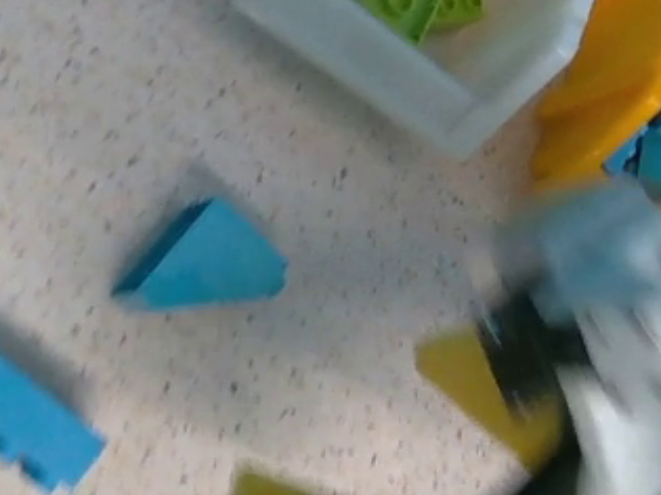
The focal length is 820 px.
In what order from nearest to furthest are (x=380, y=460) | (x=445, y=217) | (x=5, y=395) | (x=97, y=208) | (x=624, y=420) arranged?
(x=624, y=420) → (x=5, y=395) → (x=97, y=208) → (x=380, y=460) → (x=445, y=217)

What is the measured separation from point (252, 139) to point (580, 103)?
0.529ft

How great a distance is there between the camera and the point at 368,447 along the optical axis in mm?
351

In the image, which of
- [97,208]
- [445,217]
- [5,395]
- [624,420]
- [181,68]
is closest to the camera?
[624,420]

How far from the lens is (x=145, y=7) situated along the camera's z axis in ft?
1.05

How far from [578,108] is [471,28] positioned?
0.06 meters

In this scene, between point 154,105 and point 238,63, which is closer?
point 154,105

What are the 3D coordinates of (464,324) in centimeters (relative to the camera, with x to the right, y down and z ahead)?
(6.2, 3.6, 38.4)

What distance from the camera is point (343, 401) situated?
347 millimetres

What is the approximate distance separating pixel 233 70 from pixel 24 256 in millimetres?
115

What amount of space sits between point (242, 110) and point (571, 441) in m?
0.20

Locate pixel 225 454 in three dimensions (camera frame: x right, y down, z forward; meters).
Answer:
(-0.041, 0.081, 0.318)

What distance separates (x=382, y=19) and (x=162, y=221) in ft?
0.41

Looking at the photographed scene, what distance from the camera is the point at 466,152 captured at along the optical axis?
35.3 centimetres

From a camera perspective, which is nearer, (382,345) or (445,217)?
(382,345)

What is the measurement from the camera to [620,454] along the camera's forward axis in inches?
6.68

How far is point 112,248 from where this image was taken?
304 millimetres

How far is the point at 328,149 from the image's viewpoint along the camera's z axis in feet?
1.17

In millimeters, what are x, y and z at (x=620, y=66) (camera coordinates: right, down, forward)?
(137, -86, 391)

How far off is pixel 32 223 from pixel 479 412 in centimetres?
17.1

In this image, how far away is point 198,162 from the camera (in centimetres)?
32.5

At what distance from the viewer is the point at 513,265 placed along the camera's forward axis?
0.535 ft

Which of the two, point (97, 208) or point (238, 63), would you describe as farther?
point (238, 63)
